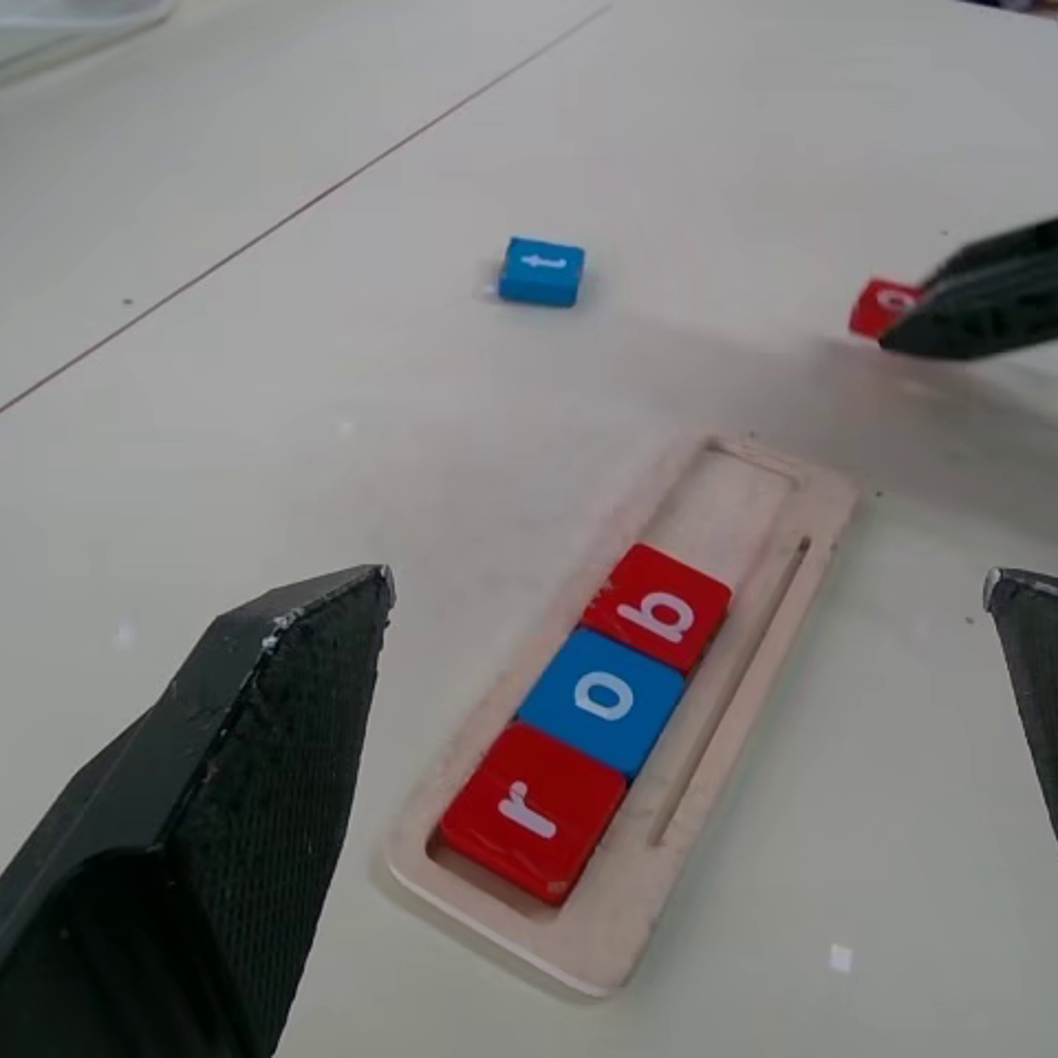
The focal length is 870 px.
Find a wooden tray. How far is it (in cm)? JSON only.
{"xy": [752, 516], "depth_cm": 25.7}
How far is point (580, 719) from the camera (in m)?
0.199
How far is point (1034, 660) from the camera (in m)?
0.092
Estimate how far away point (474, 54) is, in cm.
48.3
